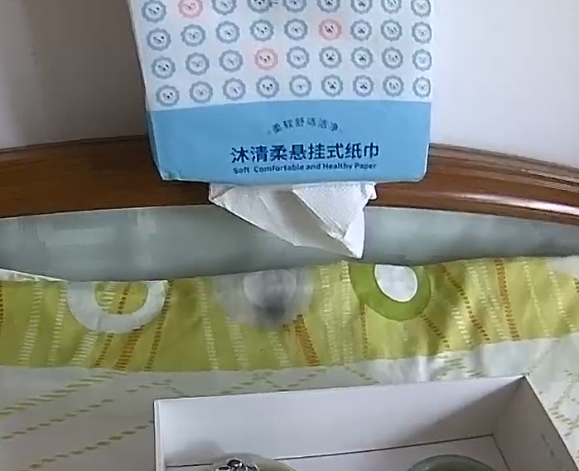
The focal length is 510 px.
I want to know how far the spot at pixel (x=12, y=302) is from the camera. A rough figure will do. Spell it out.
Answer:
twenty-nine centimetres
I want to know how far the spot at pixel (x=436, y=303) is from the camera. A rough figure will do. Spell it out.
Answer:
thirty-five centimetres
I want to know how far the spot at pixel (x=91, y=363) is from the camera. A rough figure will do. Spell it out.
Answer:
twenty-six centimetres
I want to know how far the spot at pixel (x=222, y=405) is from the camera. A rough figure will do. Spell it out.
Answer:
twenty centimetres
I want to know how far the spot at pixel (x=267, y=342) is from the camera. A rough figure will do. Spell it out.
Answer:
thirty centimetres
I want to know how far the spot at pixel (x=463, y=424) is from the camera. A rough figure will do. Spell it out.
Answer:
twenty-four centimetres
